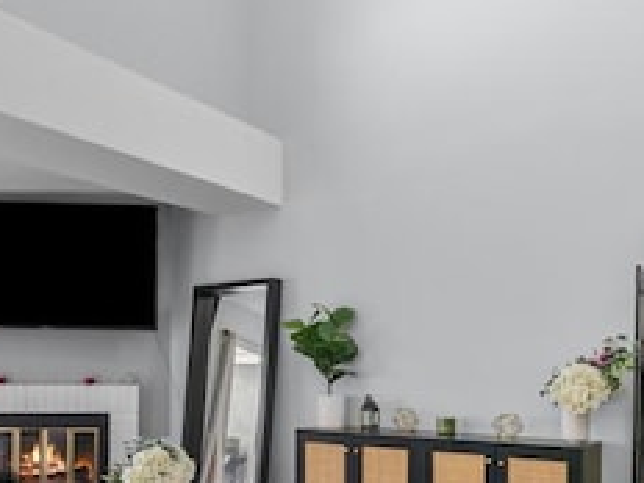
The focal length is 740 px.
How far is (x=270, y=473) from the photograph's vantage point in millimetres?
4893

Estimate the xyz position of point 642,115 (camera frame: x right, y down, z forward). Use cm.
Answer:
(159, -58, 406)

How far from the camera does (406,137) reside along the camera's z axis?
4757 mm

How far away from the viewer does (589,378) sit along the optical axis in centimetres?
368

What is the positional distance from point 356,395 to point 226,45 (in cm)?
257

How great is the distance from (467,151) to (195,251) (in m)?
2.19

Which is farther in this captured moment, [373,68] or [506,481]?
[373,68]

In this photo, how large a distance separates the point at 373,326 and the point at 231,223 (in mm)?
1417

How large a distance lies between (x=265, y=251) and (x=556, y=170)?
1978 mm

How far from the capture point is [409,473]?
3953mm

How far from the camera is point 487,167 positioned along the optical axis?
4443 millimetres

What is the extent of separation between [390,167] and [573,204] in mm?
1138

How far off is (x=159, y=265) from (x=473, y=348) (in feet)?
8.38

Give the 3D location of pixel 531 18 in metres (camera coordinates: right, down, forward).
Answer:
(1.13, -1.17, 4.49)

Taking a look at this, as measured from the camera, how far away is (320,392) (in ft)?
15.7

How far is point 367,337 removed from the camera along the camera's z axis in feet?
15.3

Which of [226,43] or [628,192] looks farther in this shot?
[226,43]

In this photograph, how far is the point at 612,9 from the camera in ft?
14.0

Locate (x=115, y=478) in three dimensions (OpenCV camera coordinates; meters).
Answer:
(-0.92, 1.05, 3.07)

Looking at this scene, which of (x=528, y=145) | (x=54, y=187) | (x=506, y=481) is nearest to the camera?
(x=506, y=481)

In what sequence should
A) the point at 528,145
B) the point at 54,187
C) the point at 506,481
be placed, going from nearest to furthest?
the point at 506,481 < the point at 528,145 < the point at 54,187

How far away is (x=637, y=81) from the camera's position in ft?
13.5
